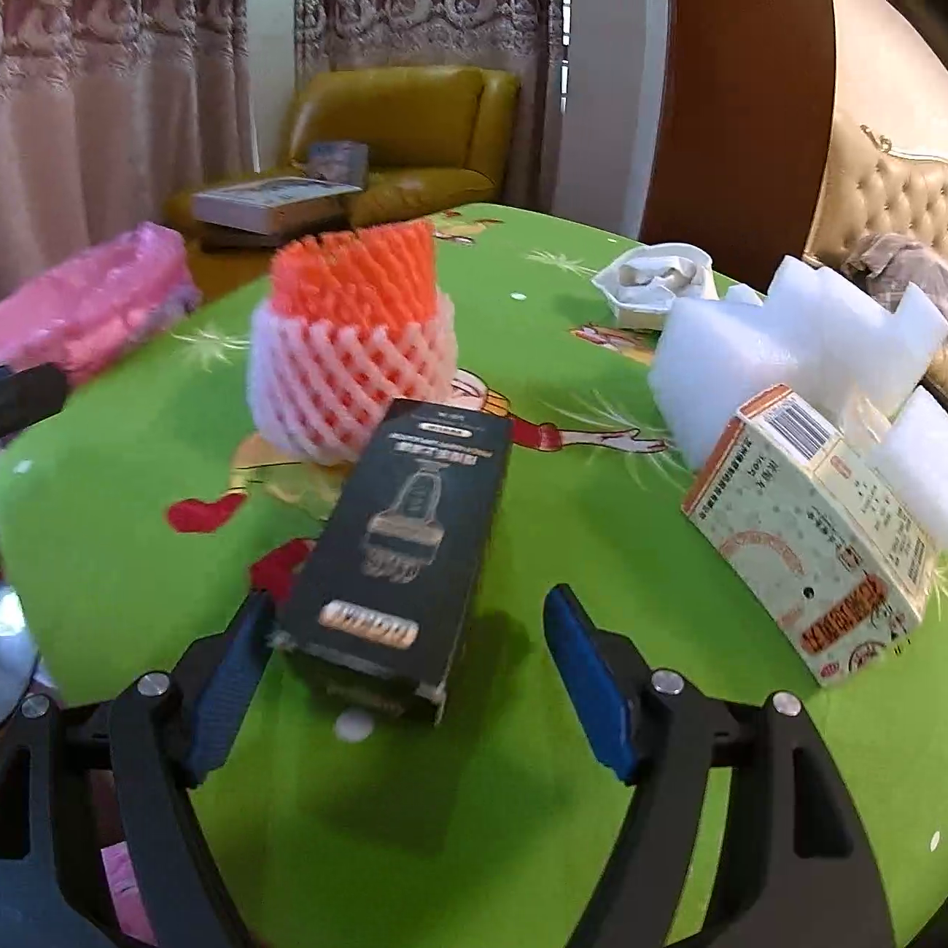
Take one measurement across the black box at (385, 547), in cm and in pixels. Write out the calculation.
True size ≈ 3.9 cm
Edges: (322, 530), (481, 573)
Size in pixels = √((481 - 322)² + (573 - 530)²) = 165 px
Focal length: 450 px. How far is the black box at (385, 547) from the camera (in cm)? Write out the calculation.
Depth = focal length · true size / size in pixels = 450 · 3.9 / 165 = 10.6 cm
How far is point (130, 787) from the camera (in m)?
0.046
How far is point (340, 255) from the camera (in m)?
0.132
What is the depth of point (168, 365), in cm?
23.7
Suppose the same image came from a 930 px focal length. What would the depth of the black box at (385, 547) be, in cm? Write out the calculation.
Depth = focal length · true size / size in pixels = 930 · 3.9 / 165 = 22.0 cm
